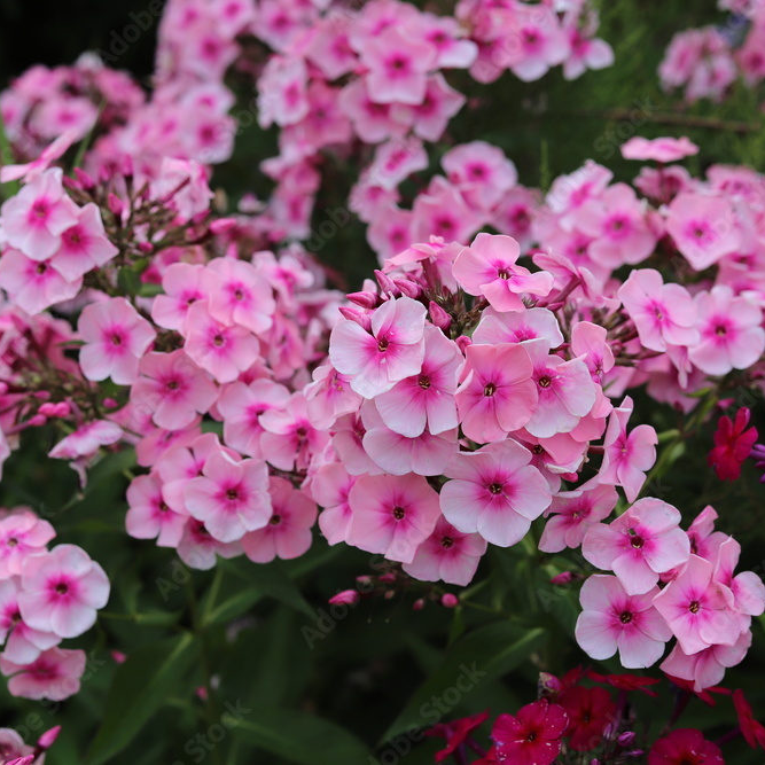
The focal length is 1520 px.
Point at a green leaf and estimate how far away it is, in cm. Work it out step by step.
Pixel: (467, 672)
Opposite edges: (382, 736), (539, 627)
Span in the image = √((539 − 382)² + (736 − 627)²) = 191 px
Real span ≈ 5.4 cm
Depth = focal length × real span ÷ span in the image = 1520 × 5.4 ÷ 191 = 43.0 cm
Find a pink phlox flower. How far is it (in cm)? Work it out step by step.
Pixel: (494, 492)
Opposite edges: (440, 493), (551, 492)
Span in the image = √((551 − 440)² + (493 − 492)²) = 111 px
Real span ≈ 2.7 cm
Depth = focal length × real span ÷ span in the image = 1520 × 2.7 ÷ 111 = 37.0 cm
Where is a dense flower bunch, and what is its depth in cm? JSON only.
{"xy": [14, 594], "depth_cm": 42.0}
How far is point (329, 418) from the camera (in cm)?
38.6
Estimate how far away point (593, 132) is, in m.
0.608
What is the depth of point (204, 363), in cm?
42.6
